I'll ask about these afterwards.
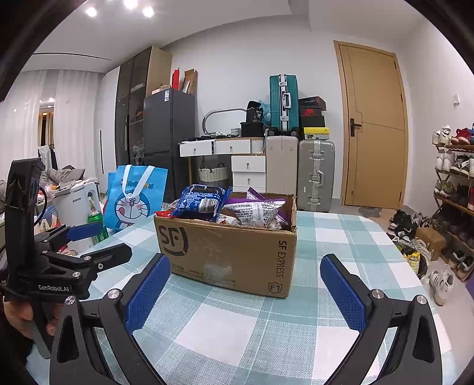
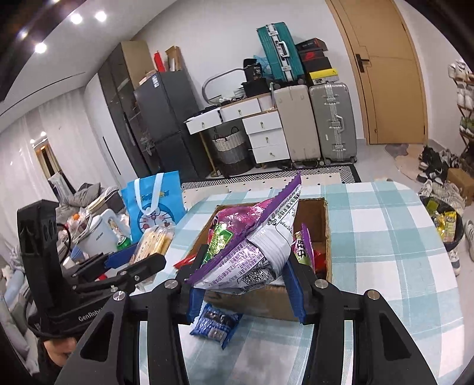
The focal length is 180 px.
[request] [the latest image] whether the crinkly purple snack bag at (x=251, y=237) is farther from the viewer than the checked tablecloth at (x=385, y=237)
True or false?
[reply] False
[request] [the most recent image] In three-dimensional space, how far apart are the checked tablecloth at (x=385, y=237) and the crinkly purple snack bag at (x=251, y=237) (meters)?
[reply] About 0.343 meters
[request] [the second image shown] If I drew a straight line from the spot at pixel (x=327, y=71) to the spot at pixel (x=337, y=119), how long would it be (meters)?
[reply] About 0.509 meters
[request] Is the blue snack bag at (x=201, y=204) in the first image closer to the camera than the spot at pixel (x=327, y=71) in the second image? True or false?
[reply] True
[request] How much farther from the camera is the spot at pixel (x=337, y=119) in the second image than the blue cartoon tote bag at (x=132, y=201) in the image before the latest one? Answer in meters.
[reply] 0.797 meters
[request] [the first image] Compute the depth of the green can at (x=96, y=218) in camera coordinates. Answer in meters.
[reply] About 0.489 meters
